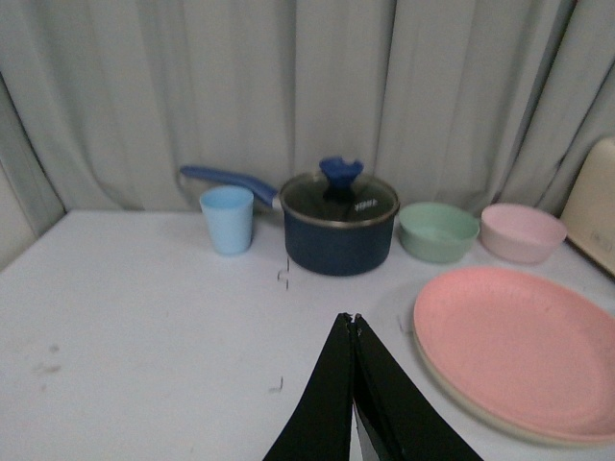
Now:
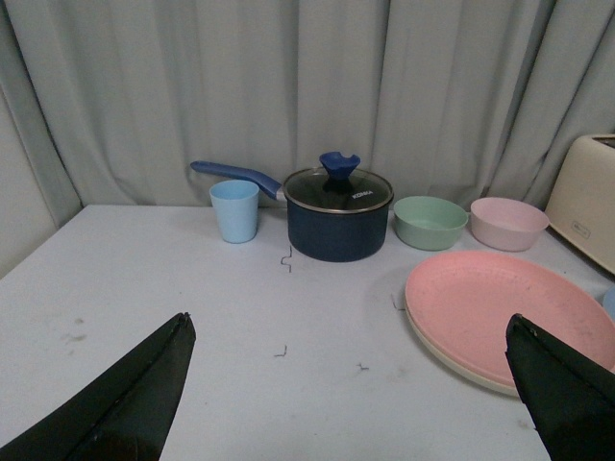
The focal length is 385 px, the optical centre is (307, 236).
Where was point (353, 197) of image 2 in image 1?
[355, 206]
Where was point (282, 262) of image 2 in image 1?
[279, 277]
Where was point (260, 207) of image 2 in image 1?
[256, 214]
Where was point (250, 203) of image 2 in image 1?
[244, 212]
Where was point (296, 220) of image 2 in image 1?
[294, 232]
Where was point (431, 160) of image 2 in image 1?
[440, 165]
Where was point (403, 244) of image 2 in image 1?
[408, 255]
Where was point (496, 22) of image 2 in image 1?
[514, 15]
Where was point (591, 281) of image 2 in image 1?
[613, 299]
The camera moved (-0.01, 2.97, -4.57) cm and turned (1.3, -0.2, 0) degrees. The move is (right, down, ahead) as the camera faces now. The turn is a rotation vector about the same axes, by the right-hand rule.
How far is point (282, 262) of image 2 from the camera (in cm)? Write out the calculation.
Same point in image 1: (279, 277)
Lens distortion: small
With the camera's turn undone = (279, 277) rotated by (-1.3, 0.2, 0) degrees = (280, 286)
Parallax in y = 286 − 262 = 24 px
Pixels from centre = 286 − 236 = 50 px
Depth = (focal length × move down − pixels from centre × move ahead) ÷ parallax = (385 × 2.97 − 50 × (-4.57)) ÷ 24 = (1143.45 − (-228.5)) ÷ 24 = 1371.95 ÷ 24 = 57.2 cm
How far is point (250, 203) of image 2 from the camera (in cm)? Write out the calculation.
Same point in image 1: (244, 212)
Lens distortion: small
With the camera's turn undone = (244, 212) rotated by (-1.3, 0.2, 0) degrees = (245, 221)
Parallax in y = 221 − 203 = 18 px
Pixels from centre = 221 − 236 = -15 px
Depth = (focal length × move down − pixels from centre × move ahead) ÷ parallax = (385 × 2.97 − (-15) × (-4.57)) ÷ 18 = (1143.45 − 68.55) ÷ 18 = 1074.9 ÷ 18 = 59.7 cm
